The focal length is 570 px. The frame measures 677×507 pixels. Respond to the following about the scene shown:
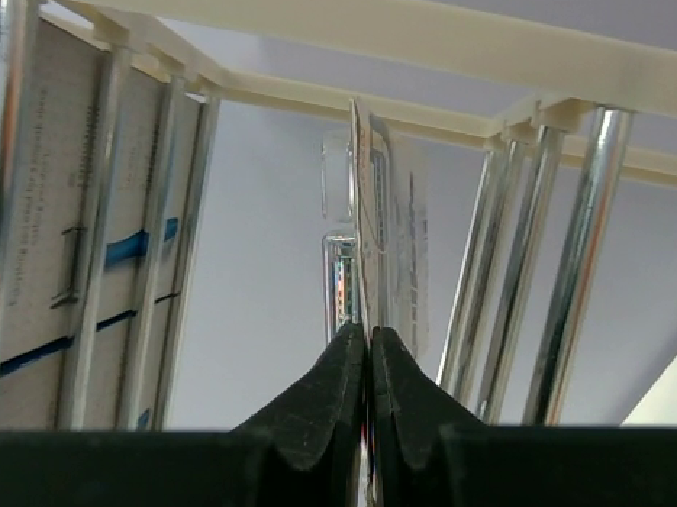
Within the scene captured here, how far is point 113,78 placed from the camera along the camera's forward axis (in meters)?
0.22

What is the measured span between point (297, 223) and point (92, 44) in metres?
0.23

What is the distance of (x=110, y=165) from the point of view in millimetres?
229

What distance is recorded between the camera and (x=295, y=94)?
0.31 m

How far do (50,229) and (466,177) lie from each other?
26.1 cm

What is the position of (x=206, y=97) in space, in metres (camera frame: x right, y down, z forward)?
(-0.073, -0.086, 0.322)

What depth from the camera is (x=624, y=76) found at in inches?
5.67

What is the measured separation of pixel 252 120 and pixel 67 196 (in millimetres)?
195

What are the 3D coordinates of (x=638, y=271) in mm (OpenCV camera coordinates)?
(210, 13, 387)

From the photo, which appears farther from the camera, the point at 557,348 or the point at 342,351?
the point at 557,348

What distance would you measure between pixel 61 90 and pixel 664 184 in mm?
305

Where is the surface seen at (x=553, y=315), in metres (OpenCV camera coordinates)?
(0.059, 0.017, 0.154)

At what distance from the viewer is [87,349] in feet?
0.76

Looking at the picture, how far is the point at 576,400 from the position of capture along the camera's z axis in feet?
1.59

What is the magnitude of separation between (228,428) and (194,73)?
0.39 meters

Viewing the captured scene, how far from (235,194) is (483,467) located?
399 millimetres

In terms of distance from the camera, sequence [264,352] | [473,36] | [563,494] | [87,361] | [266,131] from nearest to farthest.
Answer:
[563,494] < [473,36] < [87,361] < [266,131] < [264,352]

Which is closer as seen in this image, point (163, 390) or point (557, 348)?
point (557, 348)

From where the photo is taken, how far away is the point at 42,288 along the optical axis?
8.11 inches

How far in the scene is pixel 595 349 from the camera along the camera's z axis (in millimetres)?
443

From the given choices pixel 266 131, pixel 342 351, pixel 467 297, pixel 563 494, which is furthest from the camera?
pixel 266 131

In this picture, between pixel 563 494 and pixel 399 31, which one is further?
pixel 399 31

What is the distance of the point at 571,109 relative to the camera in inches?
7.23
